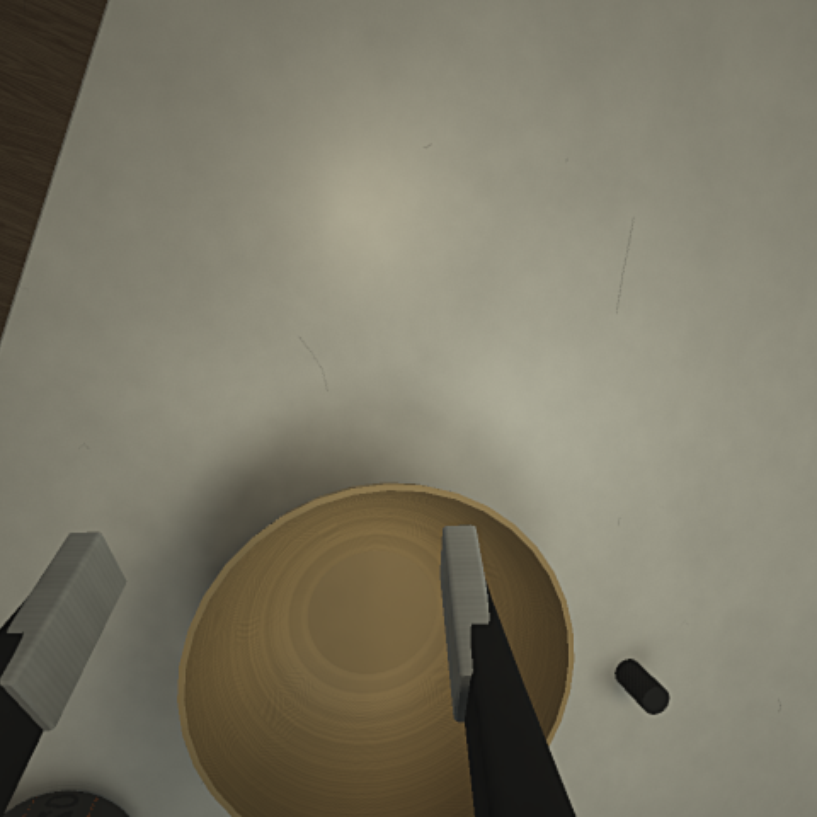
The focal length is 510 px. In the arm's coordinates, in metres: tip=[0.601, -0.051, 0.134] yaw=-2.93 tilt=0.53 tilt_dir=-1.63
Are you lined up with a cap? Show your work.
Cap: at (642, 686)
Where the gripper would land: (299, 434)
Gap right in the image ≈ 0.206 m
Gap up in the image ≈ -0.165 m
Image right, in the arm's axes = (cos(yaw), sin(yaw)) = (cos(-2.93), sin(-2.93)) = (-0.978, -0.210)
Image up, in the arm's axes = (-sin(yaw), cos(yaw)) = (0.210, -0.978)
Move = gap right × image right + gap up × image up = 0.206 × (-0.978, -0.210) + (-0.165) × (0.210, -0.978) = (-0.236, 0.118) m
Goal = tip + move = (0.601, -0.051) + (-0.236, 0.118) = (0.365, 0.067) m
Length of the move = √((-0.236)² + 0.118²) = 0.264 m
Lined up (within 0.02 m)? 0.264 ≥ 0.02, so no
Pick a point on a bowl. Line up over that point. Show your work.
Bowl: at (356, 657)
Where the gripper would land: (299, 434)
Gap right in the image ≈ 0.029 m
Gap up in the image ≈ -0.137 m
Image right, in the arm's axes = (cos(yaw), sin(yaw)) = (cos(-2.93), sin(-2.93)) = (-0.978, -0.210)
Image up, in the arm's axes = (-sin(yaw), cos(yaw)) = (0.210, -0.978)
Move = gap right × image right + gap up × image up = 0.029 × (-0.978, -0.210) + (-0.137) × (0.210, -0.978) = (-0.057, 0.128) m
Goal = tip + move = (0.601, -0.051) + (-0.057, 0.128) = (0.544, 0.077) m
Length of the move = √((-0.057)² + 0.128²) = 0.140 m
Lined up before moving (within 0.02 m)? 0.140 ≥ 0.02, so no
